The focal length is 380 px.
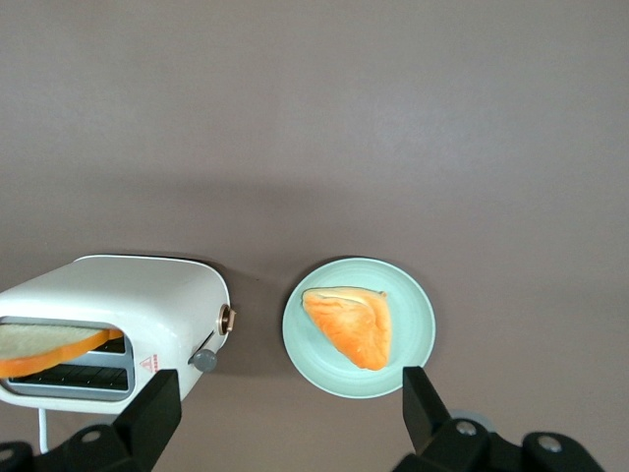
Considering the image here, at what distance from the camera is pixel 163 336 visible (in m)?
0.37

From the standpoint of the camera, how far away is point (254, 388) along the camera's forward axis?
55.1 cm

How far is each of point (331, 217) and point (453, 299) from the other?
0.644 feet

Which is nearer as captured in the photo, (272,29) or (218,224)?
(272,29)

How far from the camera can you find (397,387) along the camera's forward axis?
0.51 metres

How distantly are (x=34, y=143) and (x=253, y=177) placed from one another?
0.976 feet

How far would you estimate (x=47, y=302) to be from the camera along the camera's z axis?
0.37 m

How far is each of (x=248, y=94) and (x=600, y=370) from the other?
1.955 feet

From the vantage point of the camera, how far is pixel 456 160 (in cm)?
47.0

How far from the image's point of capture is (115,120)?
487mm

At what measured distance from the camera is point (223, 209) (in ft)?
1.65

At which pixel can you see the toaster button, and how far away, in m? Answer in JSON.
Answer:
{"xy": [205, 360], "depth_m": 0.385}

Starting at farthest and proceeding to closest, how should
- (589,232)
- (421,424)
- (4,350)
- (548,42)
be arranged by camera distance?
(589,232) > (548,42) > (4,350) > (421,424)

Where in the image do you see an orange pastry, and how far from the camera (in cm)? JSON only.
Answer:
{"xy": [351, 324], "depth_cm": 47.1}

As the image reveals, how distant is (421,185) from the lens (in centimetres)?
47.9

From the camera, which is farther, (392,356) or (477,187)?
(392,356)

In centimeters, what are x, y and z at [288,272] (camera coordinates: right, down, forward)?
(-4.1, 4.9, 51.3)

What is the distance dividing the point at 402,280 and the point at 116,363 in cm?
34.1

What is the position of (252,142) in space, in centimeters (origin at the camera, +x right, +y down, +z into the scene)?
(-8.5, -12.0, 48.2)

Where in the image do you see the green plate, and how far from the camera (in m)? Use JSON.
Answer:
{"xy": [413, 324], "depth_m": 0.506}
